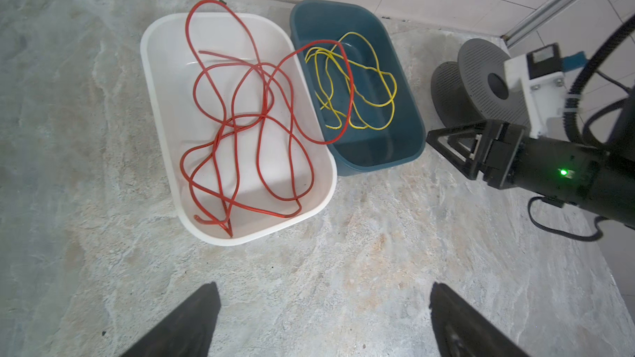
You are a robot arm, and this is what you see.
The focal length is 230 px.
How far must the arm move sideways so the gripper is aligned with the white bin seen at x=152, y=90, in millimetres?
left: 161
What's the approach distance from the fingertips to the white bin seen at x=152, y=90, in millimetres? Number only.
170
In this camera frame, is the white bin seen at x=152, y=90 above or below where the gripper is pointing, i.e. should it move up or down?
up
